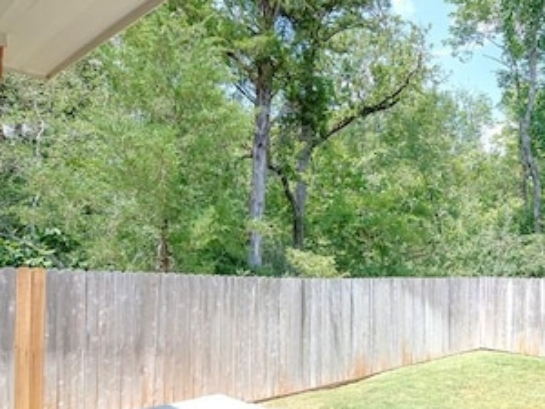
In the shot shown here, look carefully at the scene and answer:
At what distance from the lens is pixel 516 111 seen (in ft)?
47.3

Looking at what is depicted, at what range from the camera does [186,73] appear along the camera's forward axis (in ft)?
28.7

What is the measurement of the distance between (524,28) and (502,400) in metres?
12.1

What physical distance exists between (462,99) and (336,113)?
18.7 feet

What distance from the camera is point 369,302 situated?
6.85m

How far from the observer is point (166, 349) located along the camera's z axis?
506cm

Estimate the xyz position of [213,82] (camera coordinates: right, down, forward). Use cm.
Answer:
(-84, -190, 911)

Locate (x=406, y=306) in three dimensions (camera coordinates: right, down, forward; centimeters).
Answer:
(190, 144, 724)

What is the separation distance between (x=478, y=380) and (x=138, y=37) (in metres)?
6.87

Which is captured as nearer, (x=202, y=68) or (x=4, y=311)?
(x=4, y=311)

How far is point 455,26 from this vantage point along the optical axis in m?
15.1

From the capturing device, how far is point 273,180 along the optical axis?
1296cm

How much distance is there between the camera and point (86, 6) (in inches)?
113

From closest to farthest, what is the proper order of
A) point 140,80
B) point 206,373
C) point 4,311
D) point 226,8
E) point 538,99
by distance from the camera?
point 4,311, point 206,373, point 140,80, point 226,8, point 538,99

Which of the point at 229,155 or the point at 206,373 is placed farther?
the point at 229,155

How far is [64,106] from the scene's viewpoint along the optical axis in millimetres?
11024

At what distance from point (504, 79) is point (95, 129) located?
1140cm

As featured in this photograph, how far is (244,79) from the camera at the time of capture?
12.0m

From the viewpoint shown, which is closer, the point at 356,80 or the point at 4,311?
the point at 4,311

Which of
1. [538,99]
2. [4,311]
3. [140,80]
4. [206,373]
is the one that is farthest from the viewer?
[538,99]

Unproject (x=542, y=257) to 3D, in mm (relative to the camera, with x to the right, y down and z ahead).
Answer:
(6740, 1285, 12217)

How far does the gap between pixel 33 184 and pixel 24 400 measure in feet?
19.6

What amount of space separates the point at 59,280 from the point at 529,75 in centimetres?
1368
